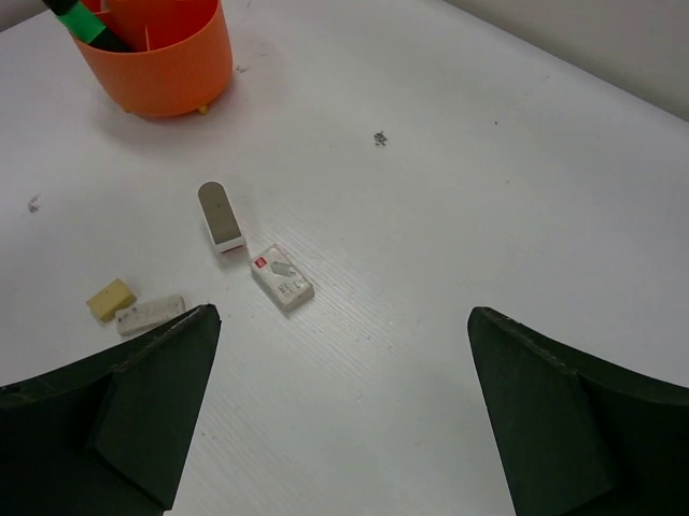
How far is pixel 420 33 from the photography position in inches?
21.43

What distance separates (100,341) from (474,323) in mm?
323

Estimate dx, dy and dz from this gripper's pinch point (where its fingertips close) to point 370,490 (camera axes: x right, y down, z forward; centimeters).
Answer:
(2.1, 14.5, 14.9)

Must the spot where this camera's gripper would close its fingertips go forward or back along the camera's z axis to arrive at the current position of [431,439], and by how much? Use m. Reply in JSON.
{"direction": "forward", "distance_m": 0.166}

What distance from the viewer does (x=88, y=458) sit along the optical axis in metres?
0.076

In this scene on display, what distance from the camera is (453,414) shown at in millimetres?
323

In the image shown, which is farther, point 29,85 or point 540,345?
point 29,85

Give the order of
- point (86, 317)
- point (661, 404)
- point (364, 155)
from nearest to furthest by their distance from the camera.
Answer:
1. point (661, 404)
2. point (86, 317)
3. point (364, 155)

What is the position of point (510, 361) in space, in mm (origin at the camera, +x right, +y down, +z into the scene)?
(45, 28, 111)

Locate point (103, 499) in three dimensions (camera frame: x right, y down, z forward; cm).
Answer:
(-4.6, 4.7, 8.1)

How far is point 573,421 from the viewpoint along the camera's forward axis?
3.18 inches

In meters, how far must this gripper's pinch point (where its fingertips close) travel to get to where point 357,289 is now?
0.224

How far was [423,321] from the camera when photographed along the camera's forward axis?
359mm

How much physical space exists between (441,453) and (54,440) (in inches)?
11.61

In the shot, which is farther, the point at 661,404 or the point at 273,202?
the point at 273,202

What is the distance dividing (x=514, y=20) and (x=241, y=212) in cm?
43.3

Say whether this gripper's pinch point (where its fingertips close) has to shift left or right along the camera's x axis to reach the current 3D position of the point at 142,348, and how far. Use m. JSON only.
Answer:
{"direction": "left", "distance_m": 0.047}

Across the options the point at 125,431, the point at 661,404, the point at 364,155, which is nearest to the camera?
the point at 661,404

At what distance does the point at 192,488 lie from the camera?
297 mm

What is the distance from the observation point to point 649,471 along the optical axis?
6.1 cm

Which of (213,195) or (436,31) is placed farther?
(436,31)

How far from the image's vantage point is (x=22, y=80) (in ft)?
1.635

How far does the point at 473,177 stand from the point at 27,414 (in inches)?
16.78

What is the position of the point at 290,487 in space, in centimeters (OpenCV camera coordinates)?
(-3.6, 16.4, 29.9)

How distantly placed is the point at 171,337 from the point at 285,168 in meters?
0.344

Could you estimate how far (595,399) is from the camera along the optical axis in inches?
2.89

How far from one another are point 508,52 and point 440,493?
50.4cm
